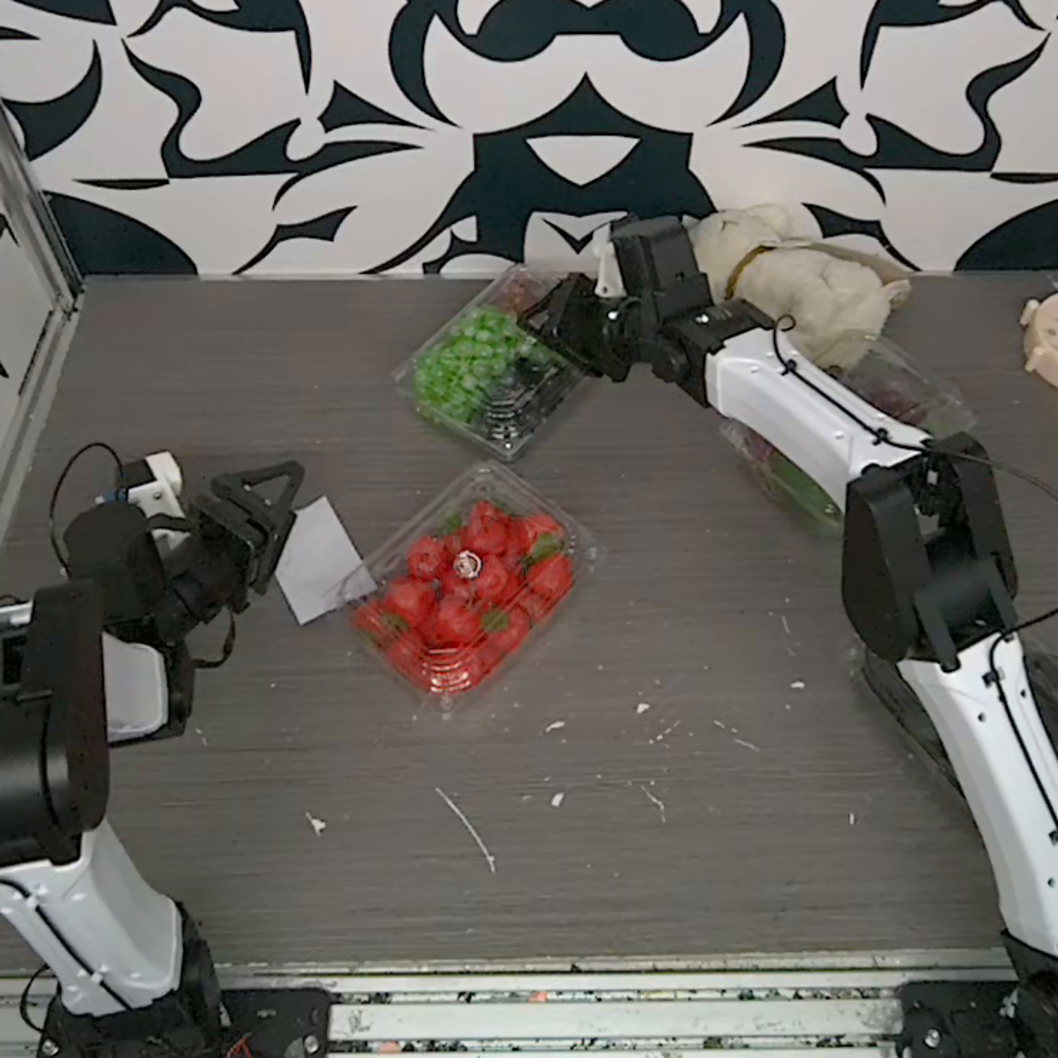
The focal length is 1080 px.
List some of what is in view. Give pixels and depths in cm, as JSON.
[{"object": "strawberry clamshell box", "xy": [490, 576], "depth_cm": 90.7}]
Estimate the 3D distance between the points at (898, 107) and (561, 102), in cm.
34.6
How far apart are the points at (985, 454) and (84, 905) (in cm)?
56.3
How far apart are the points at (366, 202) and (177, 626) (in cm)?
54.7
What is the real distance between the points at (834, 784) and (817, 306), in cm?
44.2
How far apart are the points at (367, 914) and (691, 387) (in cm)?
46.5
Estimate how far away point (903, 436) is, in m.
0.691
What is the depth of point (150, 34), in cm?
103.3
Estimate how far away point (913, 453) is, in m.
0.676
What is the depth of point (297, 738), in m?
0.901
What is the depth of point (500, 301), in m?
1.124
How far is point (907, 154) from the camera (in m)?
1.151
